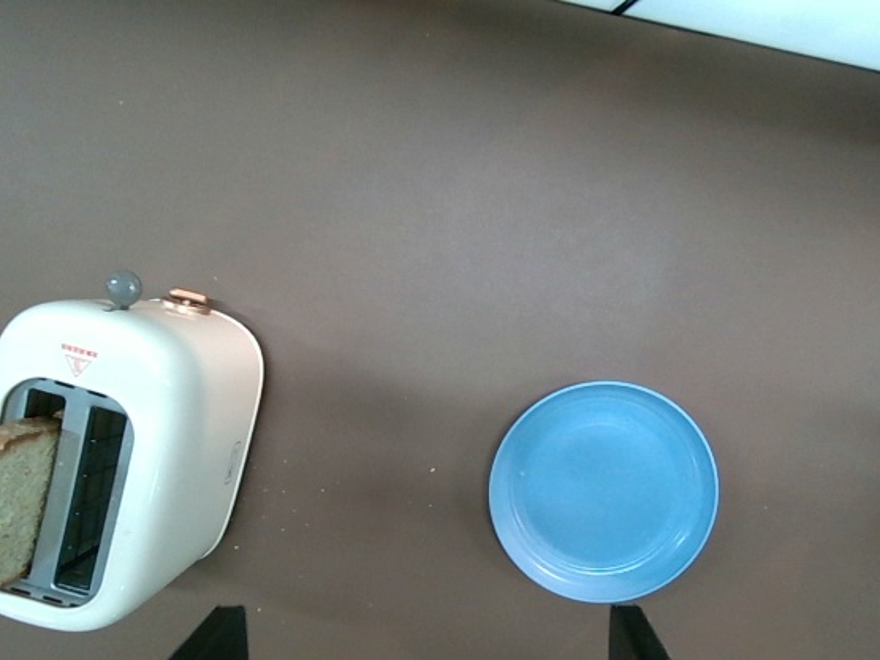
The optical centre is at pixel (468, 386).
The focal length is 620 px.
Relative to the camera, where is the toaster? Axes are x right, y up, z forward; units are mm.
(-203, 2, 392)
Tell me where the slice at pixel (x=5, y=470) is, measured from the fingertips: x, y, z in mm, camera axes x right, y up, z forward.
(-269, 11, 203)
